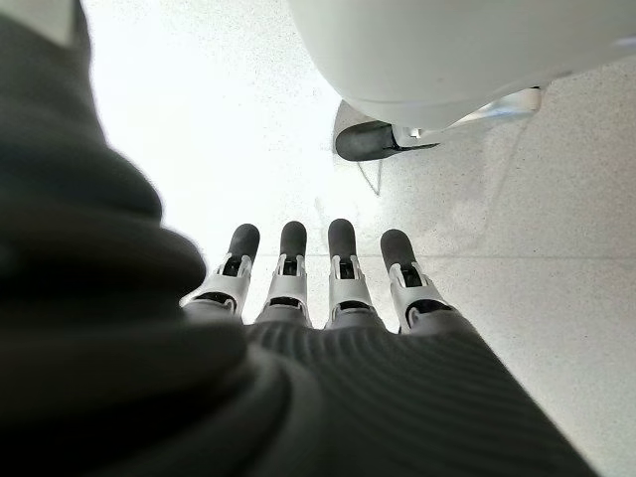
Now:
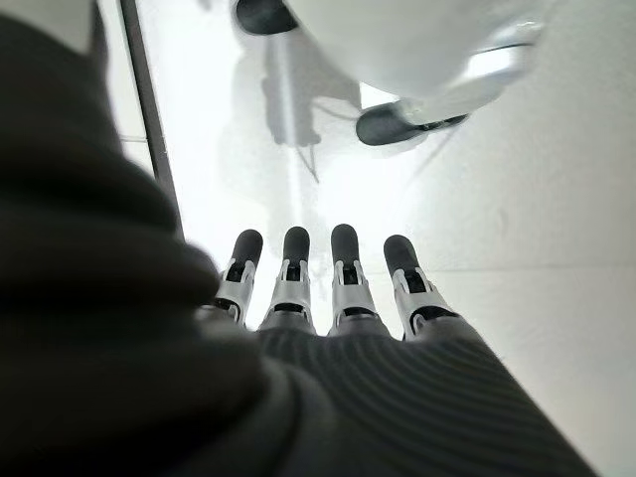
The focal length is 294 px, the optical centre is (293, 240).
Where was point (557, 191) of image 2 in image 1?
[409, 195]
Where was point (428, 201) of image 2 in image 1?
[296, 199]
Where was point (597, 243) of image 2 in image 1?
[451, 247]
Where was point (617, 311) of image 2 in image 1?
[479, 316]
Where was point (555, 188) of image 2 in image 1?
[406, 192]
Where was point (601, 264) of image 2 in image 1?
[457, 268]
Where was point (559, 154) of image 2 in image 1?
[408, 161]
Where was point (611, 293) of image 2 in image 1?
[471, 298]
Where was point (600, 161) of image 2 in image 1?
[448, 168]
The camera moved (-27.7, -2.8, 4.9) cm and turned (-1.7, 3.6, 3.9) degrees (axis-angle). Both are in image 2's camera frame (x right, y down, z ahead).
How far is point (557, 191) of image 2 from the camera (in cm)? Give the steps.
In image 1: (409, 195)
Lens distortion: small
Corrected for the turn = (409, 195) rotated by (1.7, -3.6, -3.9) degrees = (385, 180)
Disparity in x = 385 - 557 = -172 px
Pixels from centre = 385 - 293 = 92 px
Depth = (focal length × move right - pixels from centre × move ahead) / disparity = (294 × (-27.7) - 92 × 4.9) / (-172) = (-8143.8 - 450.8) / (-172) = -8594.6 / (-172) = 50.0 cm
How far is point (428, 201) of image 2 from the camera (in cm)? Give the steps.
In image 1: (296, 199)
Lens distortion: small
Corrected for the turn = (296, 199) rotated by (1.7, -3.6, -3.9) degrees = (274, 191)
Disparity in x = 274 - 428 = -154 px
Pixels from centre = 274 - 293 = -19 px
Depth = (focal length × move right - pixels from centre × move ahead) / disparity = (294 × (-27.7) - (-19) × 4.9) / (-154) = (-8143.8 - (-93.1)) / (-154) = -8050.7 / (-154) = 52.3 cm
